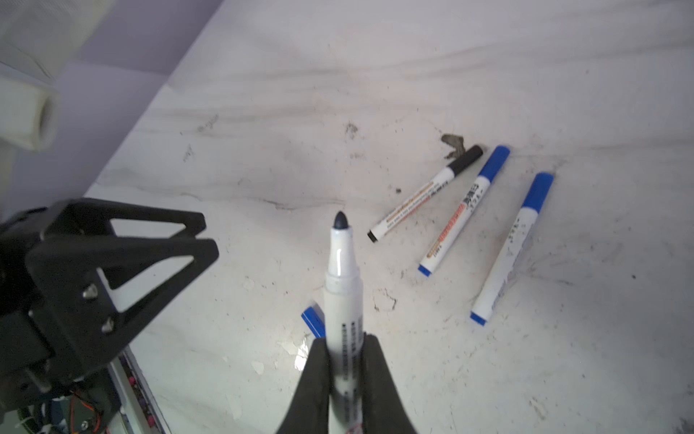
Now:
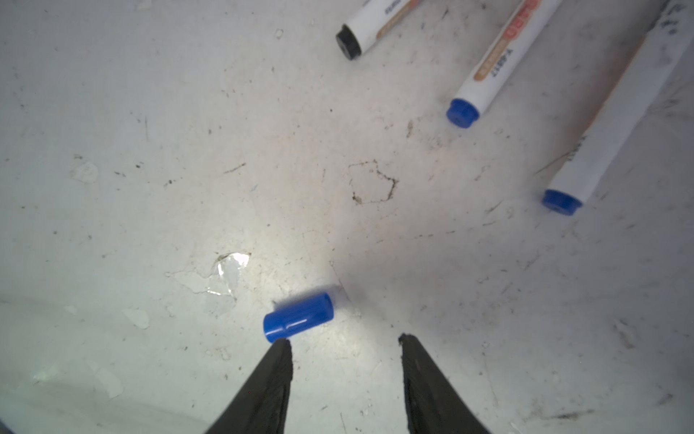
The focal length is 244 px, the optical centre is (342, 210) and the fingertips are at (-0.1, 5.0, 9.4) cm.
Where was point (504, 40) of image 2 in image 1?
[438, 241]
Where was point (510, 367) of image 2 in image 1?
[469, 425]
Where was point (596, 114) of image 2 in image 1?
[489, 273]
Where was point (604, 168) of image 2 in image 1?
[492, 301]
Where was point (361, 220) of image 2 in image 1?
[378, 320]
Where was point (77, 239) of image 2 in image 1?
[236, 319]
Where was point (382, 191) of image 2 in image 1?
[389, 305]
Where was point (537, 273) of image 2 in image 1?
[476, 360]
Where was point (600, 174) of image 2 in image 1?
[491, 304]
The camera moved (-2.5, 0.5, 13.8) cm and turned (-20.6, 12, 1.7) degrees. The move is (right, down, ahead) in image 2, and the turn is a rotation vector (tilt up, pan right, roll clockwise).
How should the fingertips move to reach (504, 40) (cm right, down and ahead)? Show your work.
Match in image 1: (438, 241)
Lens distortion: small
With the camera's turn undone = (438, 241) rotated by (20.6, -12, -1.7) degrees = (383, 150)
Shift in x = 383 - 504 = -121 px
Pixels from centre = 383 - 342 = 41 px
Depth = (focal length · move right - pixels from centre · move ahead) / shift = (244 · (-2.5) - 41 · 13.8) / (-121) = (-610 - 565.8) / (-121) = -1175.8 / (-121) = 9.7 cm
Right of the camera ≈ 6.5 cm
Down from the camera ≈ -6.4 cm
From the fingertips = (right, down, depth) - fingertips = (6.5, -6.4, 9.7) - (-0.1, 5.0, 9.4) = (6.6, -11.4, 0.3) cm
Is that point where the fingertips would close? no
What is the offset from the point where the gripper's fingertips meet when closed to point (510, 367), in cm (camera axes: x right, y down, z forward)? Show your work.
Match in image 1: (469, 425)
Lens distortion: small
With the camera's turn undone = (469, 425) rotated by (20.6, -12, -1.7) degrees = (396, 292)
Shift in x = 396 - 510 = -114 px
Pixels from centre = 396 - 342 = 54 px
Depth = (focal length · move right - pixels from centre · move ahead) / shift = (244 · (-2.5) - 54 · 13.8) / (-114) = (-610 - 745.2) / (-114) = -1355.2 / (-114) = 11.9 cm
Right of the camera ≈ 8.2 cm
Down from the camera ≈ 7.2 cm
From the fingertips = (right, down, depth) - fingertips = (8.2, 7.2, 11.9) - (-0.1, 5.0, 9.4) = (8.3, 2.2, 2.5) cm
Is that point where the fingertips would close? no
